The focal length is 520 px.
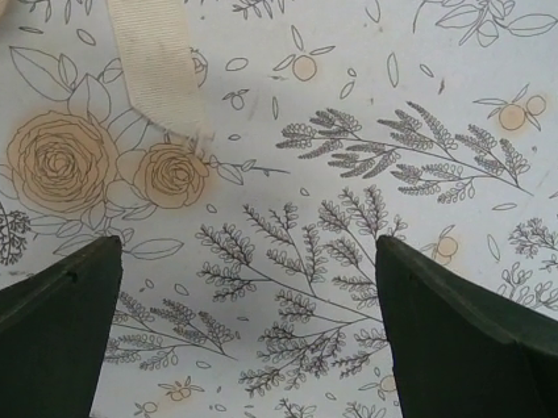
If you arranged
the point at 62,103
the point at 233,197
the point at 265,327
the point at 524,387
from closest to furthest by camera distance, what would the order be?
the point at 524,387, the point at 62,103, the point at 233,197, the point at 265,327

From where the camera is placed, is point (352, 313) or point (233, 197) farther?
point (352, 313)

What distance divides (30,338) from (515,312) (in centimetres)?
8.4

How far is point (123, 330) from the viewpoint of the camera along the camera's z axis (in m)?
0.213

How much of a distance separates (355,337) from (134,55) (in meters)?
0.150

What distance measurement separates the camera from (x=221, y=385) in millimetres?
229

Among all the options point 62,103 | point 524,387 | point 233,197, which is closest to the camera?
point 524,387

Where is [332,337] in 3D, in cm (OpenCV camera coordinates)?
(2.3, 5.6, 23.1)

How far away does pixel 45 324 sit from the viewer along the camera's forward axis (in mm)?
94

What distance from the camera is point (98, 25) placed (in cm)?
17.6

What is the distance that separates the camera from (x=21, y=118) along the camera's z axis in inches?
7.13

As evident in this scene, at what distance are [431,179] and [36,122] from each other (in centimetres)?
15.6

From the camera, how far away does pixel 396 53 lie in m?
0.197

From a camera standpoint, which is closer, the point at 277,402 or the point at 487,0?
the point at 487,0

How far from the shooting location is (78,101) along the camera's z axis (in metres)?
0.183

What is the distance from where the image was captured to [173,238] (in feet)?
0.672

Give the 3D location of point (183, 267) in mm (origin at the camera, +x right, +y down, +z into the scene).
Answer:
(-39, 24, 209)

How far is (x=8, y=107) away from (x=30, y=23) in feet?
0.102

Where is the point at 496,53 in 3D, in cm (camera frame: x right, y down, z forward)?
(8.5, -6.1, 20.4)

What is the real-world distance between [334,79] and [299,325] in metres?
0.105

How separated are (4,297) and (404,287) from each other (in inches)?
3.39

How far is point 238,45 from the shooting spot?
18.6 centimetres
